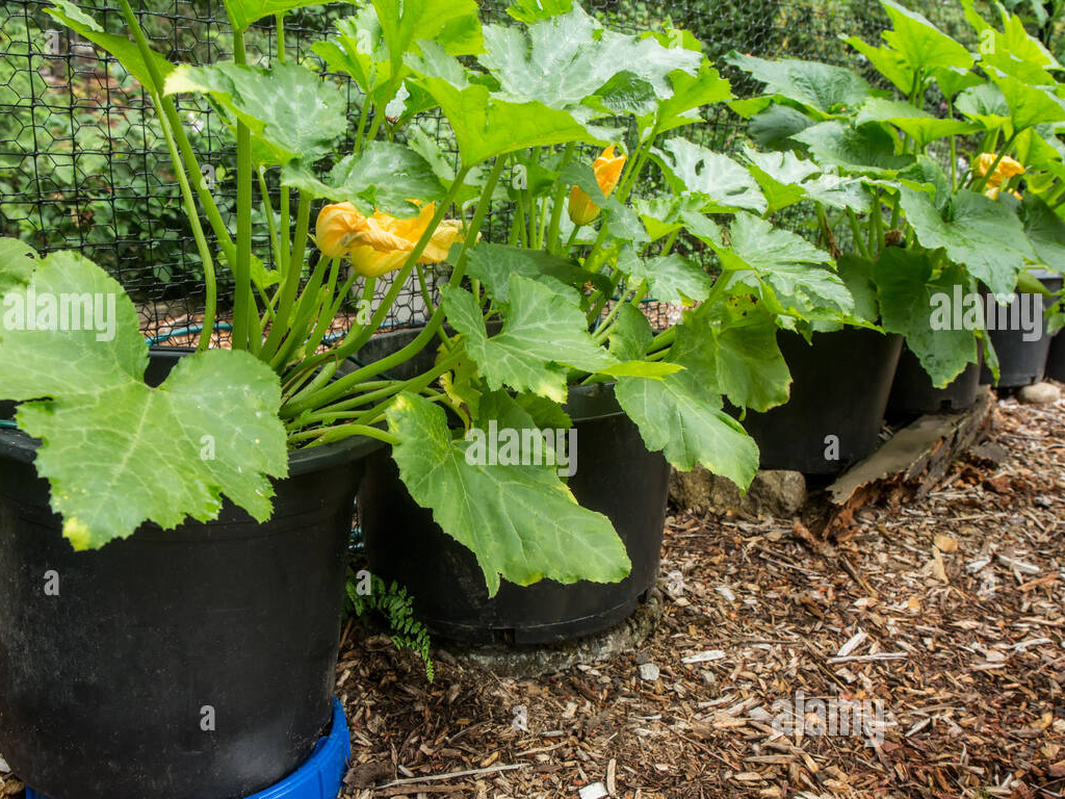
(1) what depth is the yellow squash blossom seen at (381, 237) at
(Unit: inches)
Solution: It's about 48.4 in away.
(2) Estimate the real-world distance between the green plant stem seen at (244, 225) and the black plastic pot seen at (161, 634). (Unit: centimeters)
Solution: Approximately 40.6 cm.
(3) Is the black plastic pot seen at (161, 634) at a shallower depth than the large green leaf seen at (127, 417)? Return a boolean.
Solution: False
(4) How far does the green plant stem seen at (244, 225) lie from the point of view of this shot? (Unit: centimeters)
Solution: Its depth is about 117.3 cm.
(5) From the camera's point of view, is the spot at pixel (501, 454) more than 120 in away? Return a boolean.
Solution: False
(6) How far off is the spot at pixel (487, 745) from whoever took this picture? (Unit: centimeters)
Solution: The spot at pixel (487, 745) sits about 157.1 cm away.
